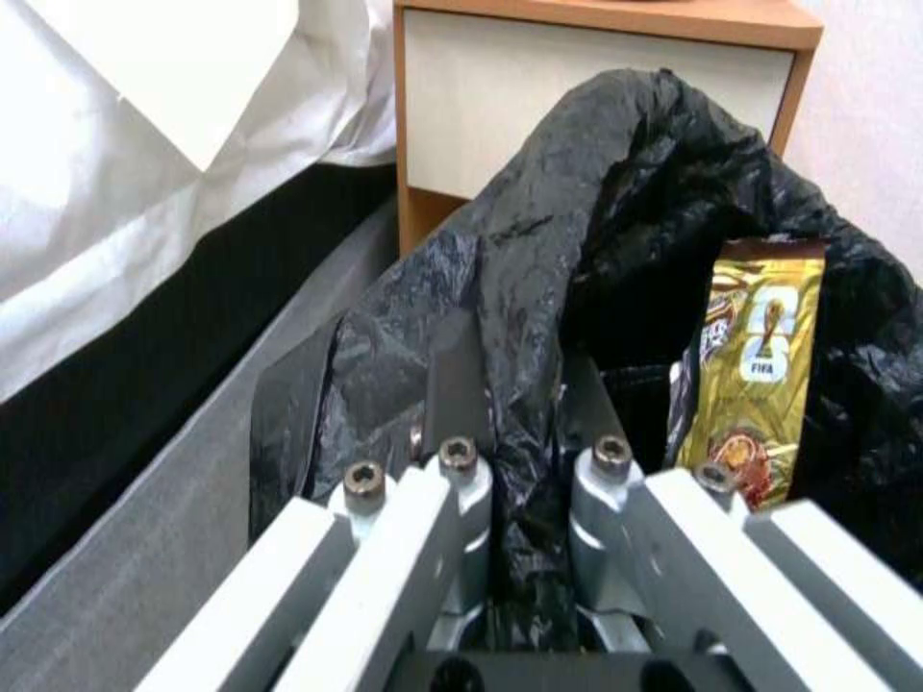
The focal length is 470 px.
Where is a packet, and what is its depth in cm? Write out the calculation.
Location: (751, 366)
Opposite edges: (683, 360), (809, 379)
Apparent span = sqrt((809 - 683)^2 + (379 - 360)^2) = 127 px
Actual span ≈ 5.4 cm
Distance from the camera = focal length * actual span / apparent span = 470 * 5.4 / 127 = 20.0 cm
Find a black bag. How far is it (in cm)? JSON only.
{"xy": [578, 224], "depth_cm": 12.2}
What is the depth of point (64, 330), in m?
0.256
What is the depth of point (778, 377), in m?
0.187
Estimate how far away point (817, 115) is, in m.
0.665
